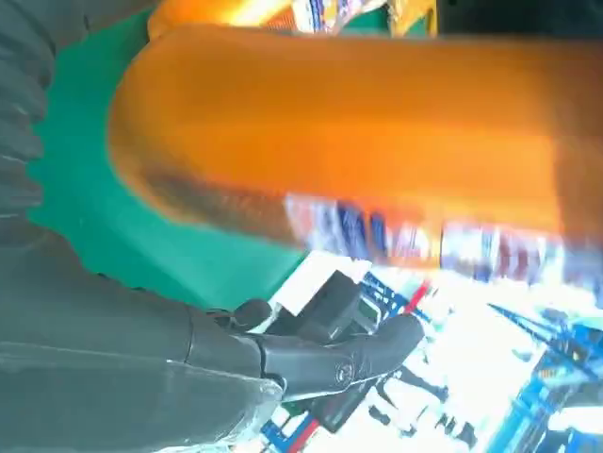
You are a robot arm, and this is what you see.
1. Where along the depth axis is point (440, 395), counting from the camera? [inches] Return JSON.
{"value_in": 126.6}
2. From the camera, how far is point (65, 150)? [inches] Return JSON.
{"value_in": 11.8}
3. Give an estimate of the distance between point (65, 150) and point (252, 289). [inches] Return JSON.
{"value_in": 18.7}
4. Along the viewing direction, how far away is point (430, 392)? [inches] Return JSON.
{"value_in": 127.0}
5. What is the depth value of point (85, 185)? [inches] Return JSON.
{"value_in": 13.0}
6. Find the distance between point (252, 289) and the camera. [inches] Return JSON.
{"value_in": 28.9}
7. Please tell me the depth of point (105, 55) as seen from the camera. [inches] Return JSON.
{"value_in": 10.9}
